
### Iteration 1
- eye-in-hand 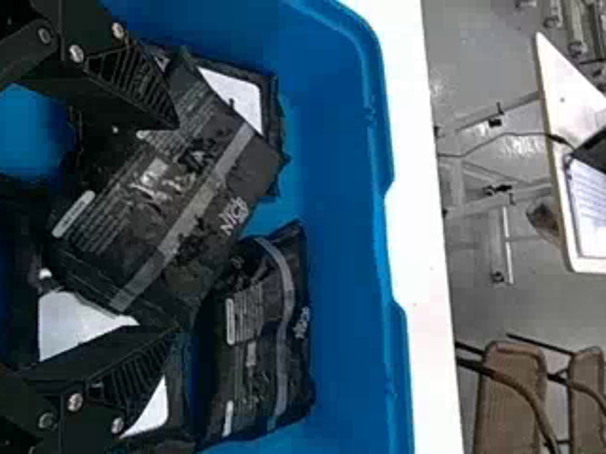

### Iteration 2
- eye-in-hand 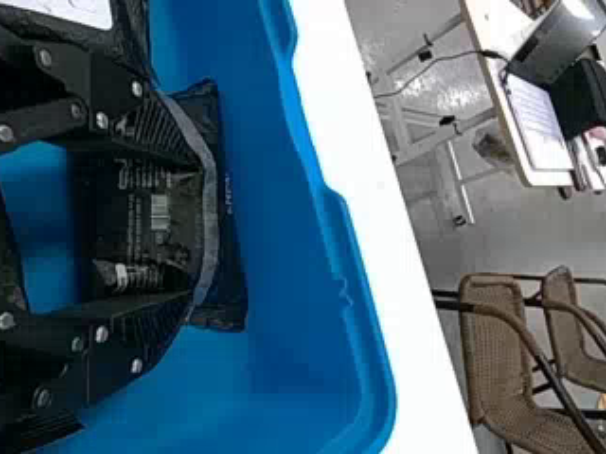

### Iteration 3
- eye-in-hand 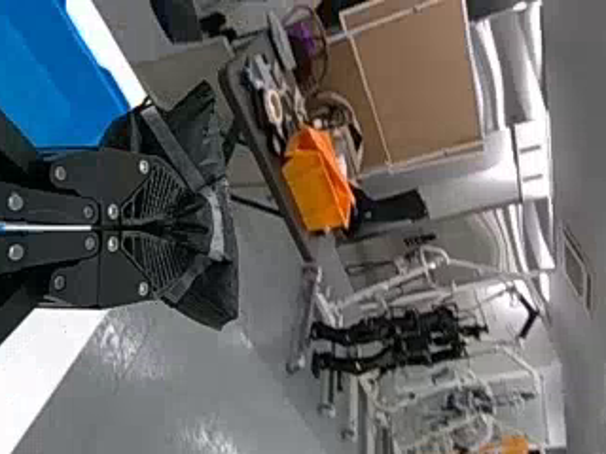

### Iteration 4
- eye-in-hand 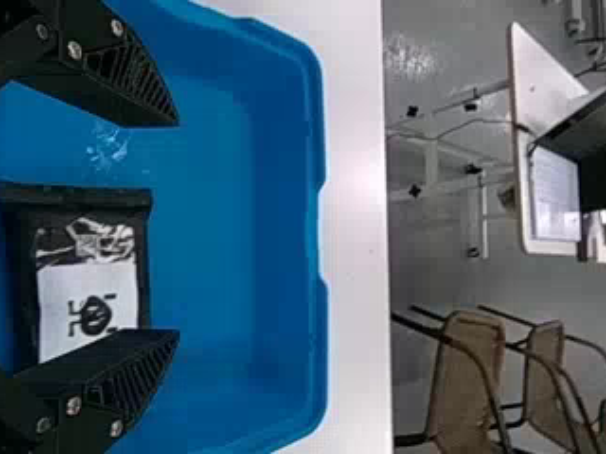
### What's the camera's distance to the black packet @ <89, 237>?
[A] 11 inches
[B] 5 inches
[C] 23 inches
A

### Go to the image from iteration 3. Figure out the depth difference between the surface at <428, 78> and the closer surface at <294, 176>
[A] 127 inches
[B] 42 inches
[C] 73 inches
C

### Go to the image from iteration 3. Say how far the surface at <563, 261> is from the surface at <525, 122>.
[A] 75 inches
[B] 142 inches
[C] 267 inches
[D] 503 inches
A

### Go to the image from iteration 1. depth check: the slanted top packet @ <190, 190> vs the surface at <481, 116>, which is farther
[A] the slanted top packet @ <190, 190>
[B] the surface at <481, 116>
B

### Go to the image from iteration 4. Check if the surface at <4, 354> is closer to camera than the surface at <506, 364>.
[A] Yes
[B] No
A

